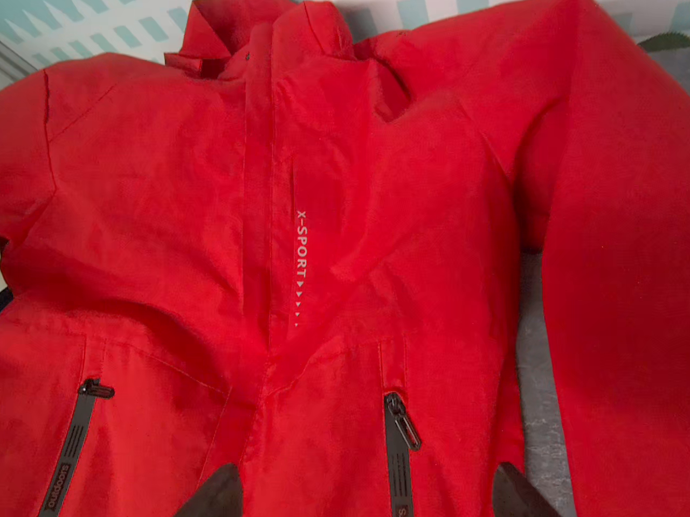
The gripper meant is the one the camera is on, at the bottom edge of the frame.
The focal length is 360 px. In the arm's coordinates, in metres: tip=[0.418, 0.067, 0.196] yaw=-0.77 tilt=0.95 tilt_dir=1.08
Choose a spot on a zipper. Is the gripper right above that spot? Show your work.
Zipper: at (90, 389)
Where the gripper would land: (461, 479)
Offset right in the image ≈ -0.314 m
Offset up in the image ≈ 0.064 m
Image right, in the arm's axes = (cos(yaw), sin(yaw)) = (cos(-0.77), sin(-0.77)) = (0.718, -0.696)
Image up, in the arm's axes = (-sin(yaw), cos(yaw)) = (0.696, 0.718)
Move = offset right × image right + offset up × image up = -0.314 × (0.718, -0.696) + 0.064 × (0.696, 0.718) = (-0.181, 0.264) m
New position = tip + move = (0.418, 0.067) + (-0.181, 0.264) = (0.237, 0.331) m
Length of the move = √((-0.181)² + 0.264²) = 0.320 m
Lined up (within 0.02 m)? 0.320 ≥ 0.02, so no
